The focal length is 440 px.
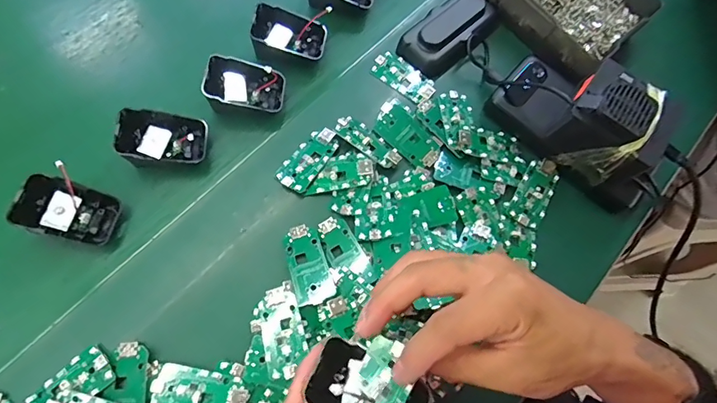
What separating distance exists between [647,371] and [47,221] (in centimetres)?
42.4

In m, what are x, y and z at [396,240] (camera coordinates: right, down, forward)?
(0.030, 0.031, 0.358)

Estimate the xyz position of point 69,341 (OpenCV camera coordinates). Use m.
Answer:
(-0.214, 0.103, 0.327)

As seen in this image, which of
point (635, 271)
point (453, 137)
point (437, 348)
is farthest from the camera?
point (635, 271)

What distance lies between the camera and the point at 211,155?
399 millimetres

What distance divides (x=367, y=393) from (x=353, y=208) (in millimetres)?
156

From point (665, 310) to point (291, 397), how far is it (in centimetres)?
118.7

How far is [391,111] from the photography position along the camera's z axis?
0.405 m

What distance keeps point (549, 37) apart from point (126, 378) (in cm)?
46.7

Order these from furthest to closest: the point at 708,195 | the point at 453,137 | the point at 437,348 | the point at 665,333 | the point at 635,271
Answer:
the point at 665,333
the point at 635,271
the point at 708,195
the point at 453,137
the point at 437,348

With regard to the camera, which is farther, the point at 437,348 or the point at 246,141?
the point at 246,141

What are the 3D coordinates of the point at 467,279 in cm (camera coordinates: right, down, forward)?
(6.0, 4.3, 24.9)

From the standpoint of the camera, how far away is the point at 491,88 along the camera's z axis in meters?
0.429

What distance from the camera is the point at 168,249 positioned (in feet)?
1.175

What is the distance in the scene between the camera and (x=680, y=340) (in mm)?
1119

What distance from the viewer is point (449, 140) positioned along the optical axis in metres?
0.404

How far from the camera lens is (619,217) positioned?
408 mm

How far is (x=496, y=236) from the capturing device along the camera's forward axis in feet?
1.249

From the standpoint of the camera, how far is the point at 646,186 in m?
0.396

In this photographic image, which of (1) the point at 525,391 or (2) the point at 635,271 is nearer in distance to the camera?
(1) the point at 525,391

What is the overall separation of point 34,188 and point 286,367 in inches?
9.26

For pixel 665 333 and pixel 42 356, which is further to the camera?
pixel 665 333

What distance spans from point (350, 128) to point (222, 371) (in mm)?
222
